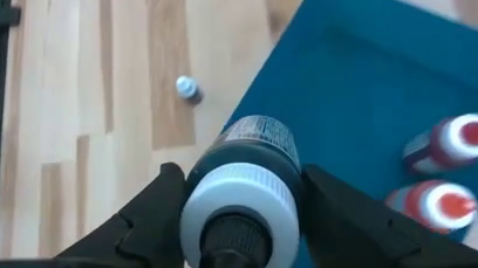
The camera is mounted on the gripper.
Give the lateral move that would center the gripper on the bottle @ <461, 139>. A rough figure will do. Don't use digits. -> Fifteen centimetres to the right.
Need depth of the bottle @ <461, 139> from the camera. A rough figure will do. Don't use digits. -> Twenty-four centimetres.
